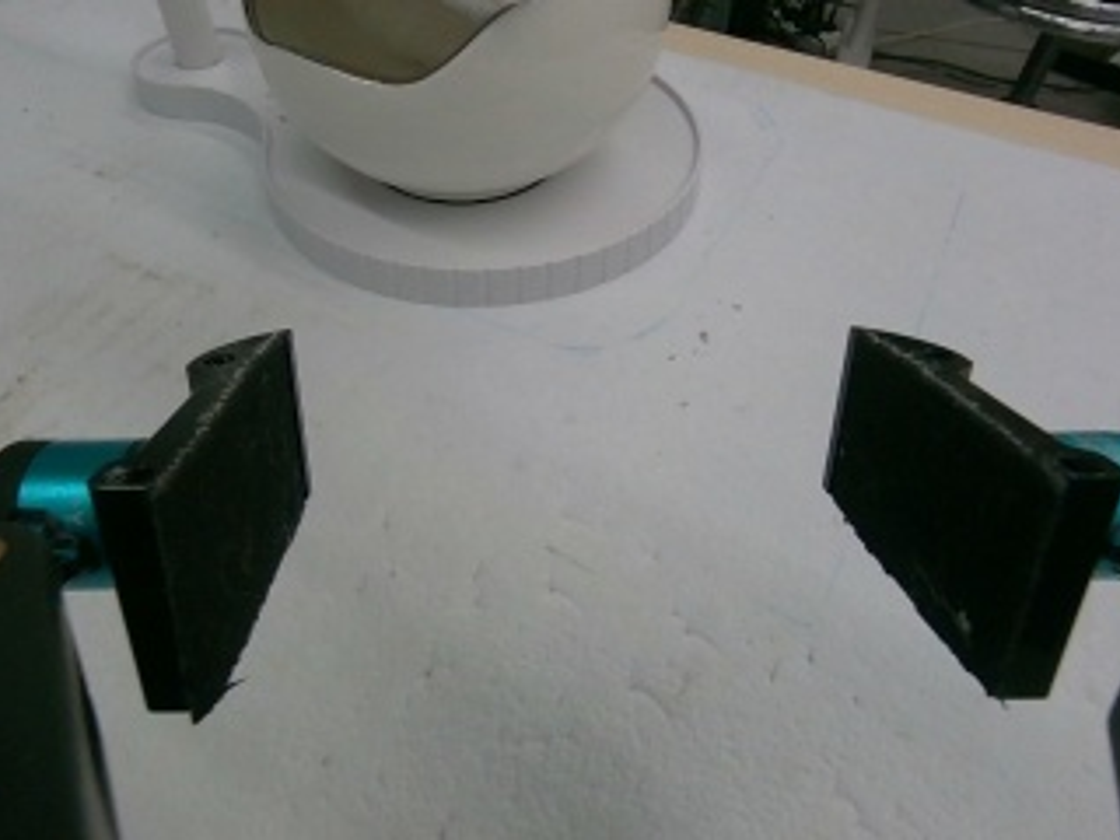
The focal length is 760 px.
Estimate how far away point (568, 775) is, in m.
0.157
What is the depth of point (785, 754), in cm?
15.9
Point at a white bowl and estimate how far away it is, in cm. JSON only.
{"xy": [460, 99], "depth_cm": 20.9}
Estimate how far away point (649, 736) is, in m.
0.161
